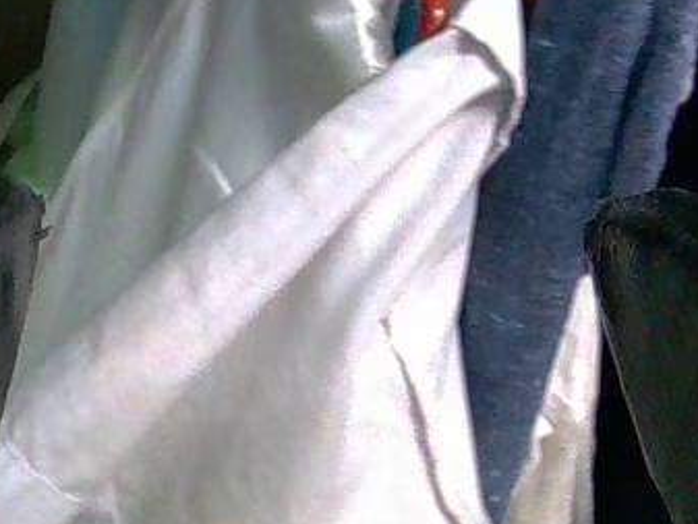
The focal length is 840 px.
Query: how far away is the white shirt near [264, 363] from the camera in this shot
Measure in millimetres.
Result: approx. 212 millimetres
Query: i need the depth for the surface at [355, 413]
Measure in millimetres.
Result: approx. 219 millimetres
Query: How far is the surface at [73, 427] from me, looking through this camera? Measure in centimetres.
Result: approx. 19.4 centimetres
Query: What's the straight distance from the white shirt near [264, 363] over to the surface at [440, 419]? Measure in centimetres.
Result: approx. 6.0 centimetres
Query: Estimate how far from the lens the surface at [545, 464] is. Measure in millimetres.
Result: approx. 343 millimetres
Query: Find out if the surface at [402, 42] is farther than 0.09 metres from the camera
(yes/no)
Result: yes
